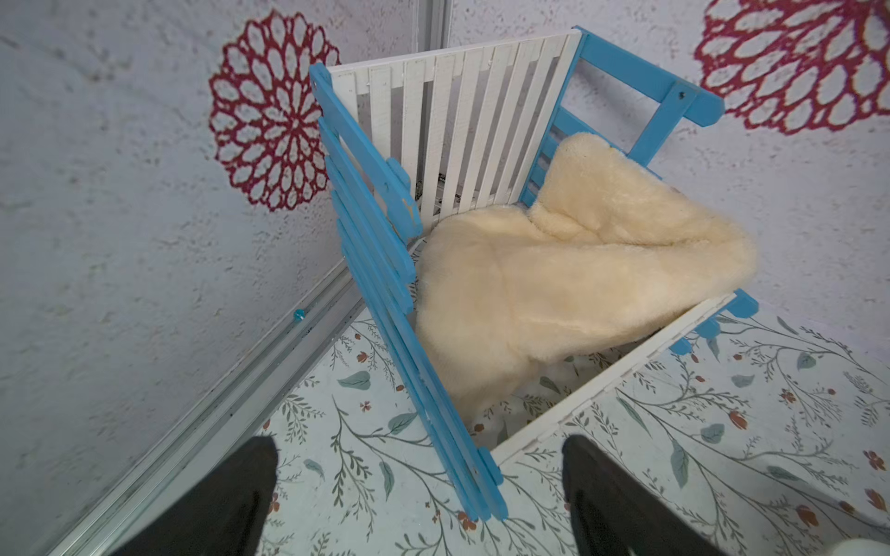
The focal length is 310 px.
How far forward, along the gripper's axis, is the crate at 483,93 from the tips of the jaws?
approx. 31.2 cm

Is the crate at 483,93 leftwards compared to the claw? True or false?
false

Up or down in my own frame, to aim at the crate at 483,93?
up

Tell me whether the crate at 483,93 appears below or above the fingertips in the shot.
above

